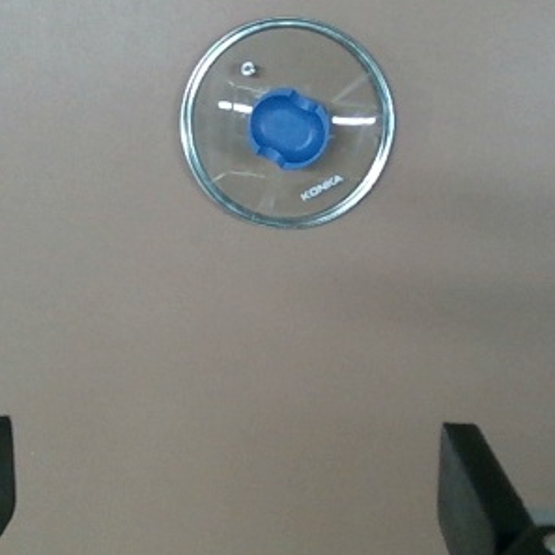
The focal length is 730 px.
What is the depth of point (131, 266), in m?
0.608
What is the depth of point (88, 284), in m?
0.610
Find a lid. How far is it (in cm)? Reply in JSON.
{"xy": [286, 113], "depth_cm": 53.7}
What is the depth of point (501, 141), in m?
0.596
